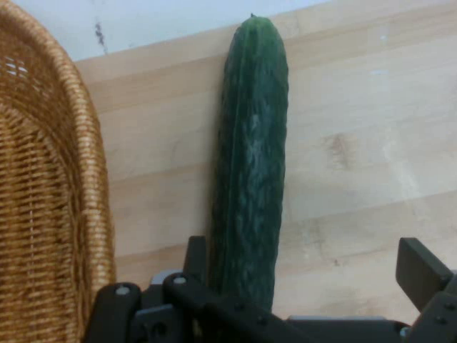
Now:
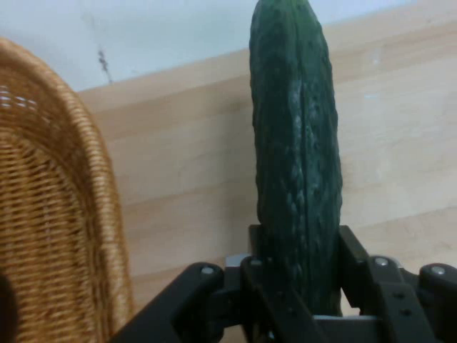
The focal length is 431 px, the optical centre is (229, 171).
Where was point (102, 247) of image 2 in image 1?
[84, 212]
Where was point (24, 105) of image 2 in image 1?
[15, 73]
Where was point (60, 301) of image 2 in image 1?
[39, 280]
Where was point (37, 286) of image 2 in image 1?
[16, 263]
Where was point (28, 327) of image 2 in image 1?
[4, 307]
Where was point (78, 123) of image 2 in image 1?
[66, 80]
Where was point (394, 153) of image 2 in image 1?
[401, 132]
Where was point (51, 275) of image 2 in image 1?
[32, 252]
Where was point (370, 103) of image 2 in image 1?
[377, 80]
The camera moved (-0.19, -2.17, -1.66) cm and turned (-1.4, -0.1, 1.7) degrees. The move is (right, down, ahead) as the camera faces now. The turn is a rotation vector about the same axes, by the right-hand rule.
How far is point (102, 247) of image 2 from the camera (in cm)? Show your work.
Match in image 1: (84, 212)
Lens distortion: small
Corrected for the turn = (84, 212) rotated by (1.4, 0.1, -1.7) degrees = (86, 206)
Disparity in y = 206 - 247 = -41 px
Pixels from centre = 206 - 171 = 35 px
Depth = (focal length * move down - pixels from centre * move ahead) / disparity = (431 * (-2.17) - 35 * (-1.66)) / (-41) = (-935.27 - (-58.1)) / (-41) = -877.17 / (-41) = 21.4 cm
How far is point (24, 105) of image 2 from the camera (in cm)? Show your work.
Match in image 1: (15, 73)
Lens distortion: small
Corrected for the turn = (15, 73) rotated by (1.4, 0.1, -1.7) degrees = (12, 68)
Disparity in y = 68 - 105 = -37 px
Pixels from centre = 68 - 171 = -103 px
Depth = (focal length * move down - pixels from centre * move ahead) / disparity = (431 * (-2.17) - (-103) * (-1.66)) / (-37) = (-935.27 - 170.98) / (-37) = -1106.25 / (-37) = 29.9 cm
